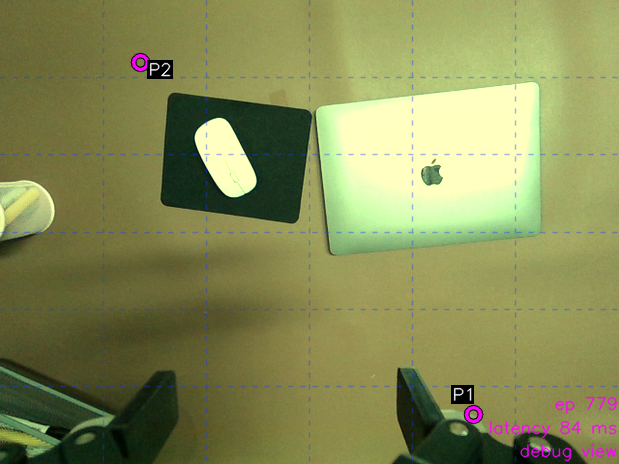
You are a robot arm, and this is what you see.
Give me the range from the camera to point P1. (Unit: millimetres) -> 588 mm.
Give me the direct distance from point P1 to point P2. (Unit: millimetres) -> I get 725 mm.
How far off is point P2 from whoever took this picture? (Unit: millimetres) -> I'd estimate 519 mm.
